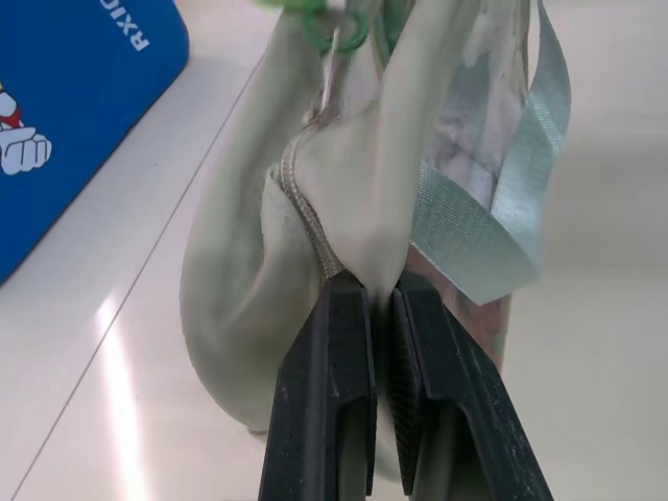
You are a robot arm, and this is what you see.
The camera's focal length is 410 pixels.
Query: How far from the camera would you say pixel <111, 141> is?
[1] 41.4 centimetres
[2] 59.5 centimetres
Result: [1]
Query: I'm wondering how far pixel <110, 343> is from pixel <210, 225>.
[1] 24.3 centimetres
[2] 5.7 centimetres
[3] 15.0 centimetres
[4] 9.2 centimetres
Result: [1]
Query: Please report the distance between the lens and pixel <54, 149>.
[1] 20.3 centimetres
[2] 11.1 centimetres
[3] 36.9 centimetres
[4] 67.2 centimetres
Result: [3]
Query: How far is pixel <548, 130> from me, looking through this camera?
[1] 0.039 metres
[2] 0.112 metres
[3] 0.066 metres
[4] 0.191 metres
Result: [4]
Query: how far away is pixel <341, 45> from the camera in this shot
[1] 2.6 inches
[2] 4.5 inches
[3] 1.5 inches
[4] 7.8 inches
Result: [2]
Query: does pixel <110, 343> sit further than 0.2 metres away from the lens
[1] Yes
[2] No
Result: [1]
